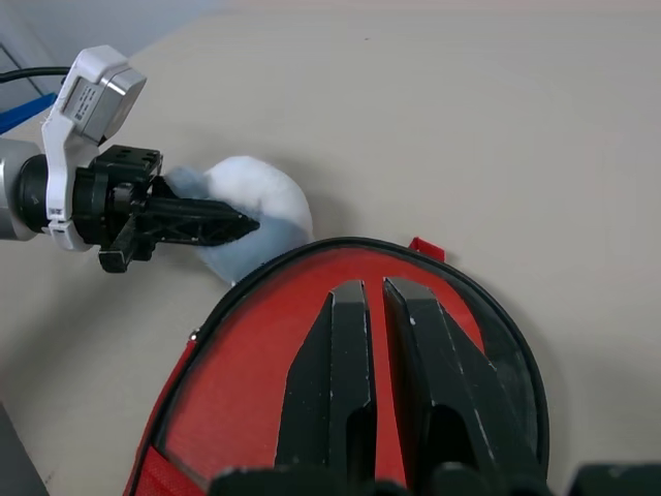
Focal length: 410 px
**is the spot at pixel column 137, row 202 nearer to camera compared to the spot at pixel column 82, row 301**
Yes.

**The spot at pixel column 113, row 433: how much farther than the spot at pixel column 568, row 400 in cm? No need to be exact. Leave out the unit.**
4

**Which is the closer of the two, the spot at pixel column 263, row 380 or the spot at pixel column 196, row 194?**
spot at pixel column 263, row 380

**Depth to the spot at pixel column 421, row 255, please. I need it in cm. No need to be exact. Leave out the unit.**
23

**Judging from the image, how far is the spot at pixel column 137, row 202 from the spot at pixel column 196, row 194 in cm? No need to be exact. Leave out the unit.**
3

**Determine the distance from the spot at pixel column 568, row 400 to the spot at pixel column 263, row 380. I need it in cm. No need to be exact. Leave out the unit.**
14

**Distance of the spot at pixel column 421, row 255 relative to the spot at pixel column 82, row 301 in cm? No need to be exact. Leave out the unit.**
25

